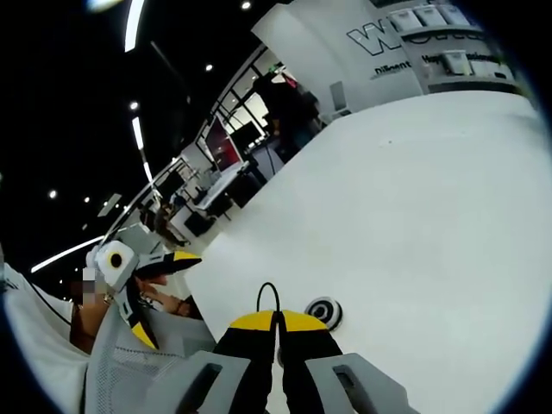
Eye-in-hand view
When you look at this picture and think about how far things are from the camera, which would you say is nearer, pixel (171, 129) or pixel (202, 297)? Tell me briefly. Going with pixel (202, 297).
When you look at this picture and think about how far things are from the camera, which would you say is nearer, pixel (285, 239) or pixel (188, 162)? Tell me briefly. Going with pixel (285, 239).
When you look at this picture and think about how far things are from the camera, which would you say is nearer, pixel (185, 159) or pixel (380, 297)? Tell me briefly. Going with pixel (380, 297).
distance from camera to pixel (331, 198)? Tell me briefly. 14.5 in from the camera.
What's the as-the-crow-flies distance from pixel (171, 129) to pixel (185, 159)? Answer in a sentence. I'd say 34.3 in.
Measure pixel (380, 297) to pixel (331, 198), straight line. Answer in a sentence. My estimate is 9.5 in.
